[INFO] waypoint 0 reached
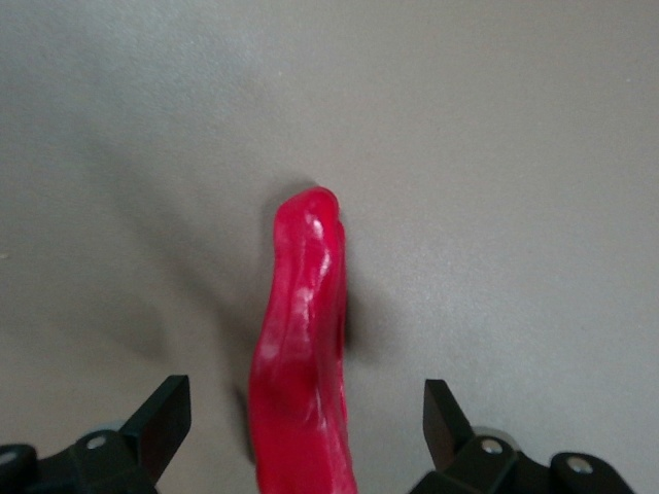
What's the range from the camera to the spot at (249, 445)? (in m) approx. 0.174 m
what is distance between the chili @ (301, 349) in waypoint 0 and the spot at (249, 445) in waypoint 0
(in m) approx. 0.068 m
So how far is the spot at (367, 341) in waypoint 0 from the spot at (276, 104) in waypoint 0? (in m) approx. 0.105 m
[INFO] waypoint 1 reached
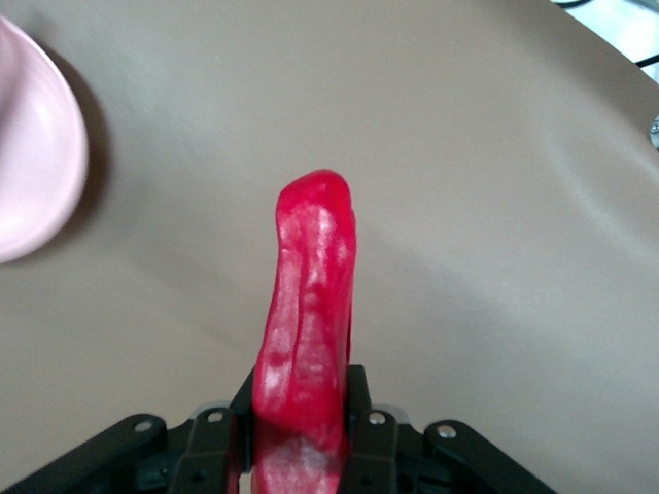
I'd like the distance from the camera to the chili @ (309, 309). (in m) approx. 0.122 m
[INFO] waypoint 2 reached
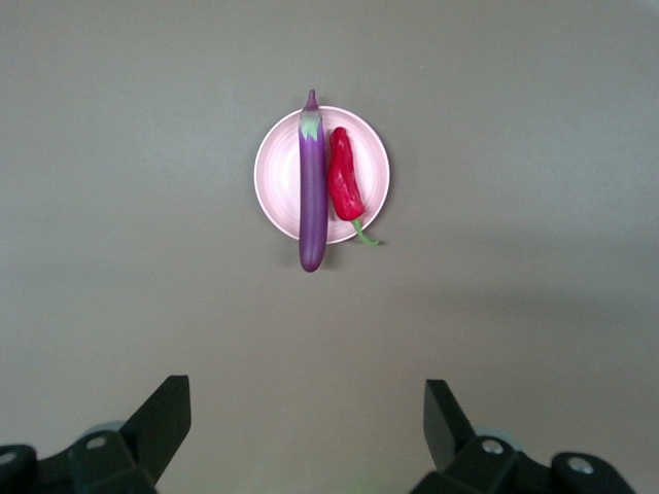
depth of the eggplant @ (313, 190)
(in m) approx. 0.551 m
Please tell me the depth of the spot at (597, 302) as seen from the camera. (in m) approx. 0.596 m
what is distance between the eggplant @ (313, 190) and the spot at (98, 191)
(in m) approx. 0.361 m
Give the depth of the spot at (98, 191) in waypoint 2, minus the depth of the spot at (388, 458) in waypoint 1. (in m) 0.545 m
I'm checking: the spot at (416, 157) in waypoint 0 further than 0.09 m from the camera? yep
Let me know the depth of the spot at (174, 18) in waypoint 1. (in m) approx. 0.327 m
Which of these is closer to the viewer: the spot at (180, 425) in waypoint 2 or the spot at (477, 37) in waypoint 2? the spot at (180, 425) in waypoint 2
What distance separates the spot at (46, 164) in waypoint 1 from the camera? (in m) approx. 0.332 m
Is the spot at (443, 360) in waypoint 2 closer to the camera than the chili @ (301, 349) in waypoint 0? nope
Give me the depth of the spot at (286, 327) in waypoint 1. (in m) approx. 0.123 m
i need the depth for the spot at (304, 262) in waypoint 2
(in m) approx. 0.563 m
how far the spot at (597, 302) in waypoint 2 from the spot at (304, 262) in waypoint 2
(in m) approx. 0.444 m
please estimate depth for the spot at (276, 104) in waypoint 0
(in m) approx. 0.159 m
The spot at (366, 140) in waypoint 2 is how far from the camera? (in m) approx. 0.580 m
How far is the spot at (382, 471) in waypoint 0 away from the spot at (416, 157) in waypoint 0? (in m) approx. 0.140 m
